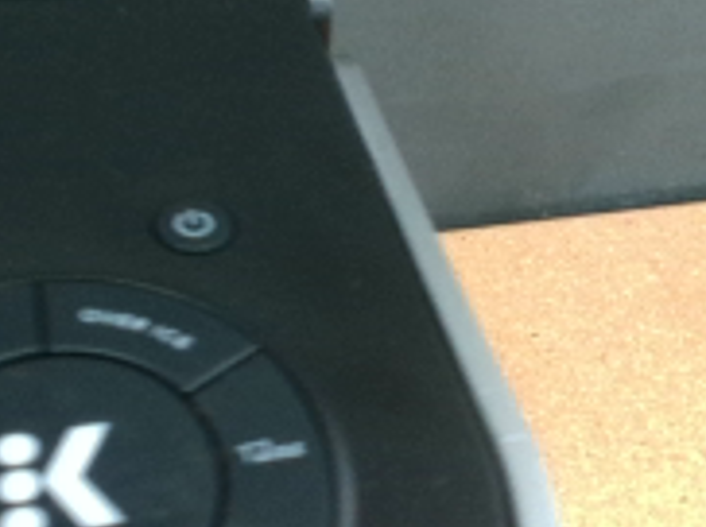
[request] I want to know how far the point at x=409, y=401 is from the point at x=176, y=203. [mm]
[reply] 48mm
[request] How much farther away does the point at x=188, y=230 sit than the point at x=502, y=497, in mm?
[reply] 25mm
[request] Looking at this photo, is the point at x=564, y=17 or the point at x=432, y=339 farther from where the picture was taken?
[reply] The point at x=564, y=17
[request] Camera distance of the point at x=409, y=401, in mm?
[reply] 156mm
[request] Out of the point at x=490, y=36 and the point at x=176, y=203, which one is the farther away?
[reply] The point at x=490, y=36
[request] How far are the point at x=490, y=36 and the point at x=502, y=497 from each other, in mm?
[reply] 454mm
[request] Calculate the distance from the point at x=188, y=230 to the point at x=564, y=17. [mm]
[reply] 445mm
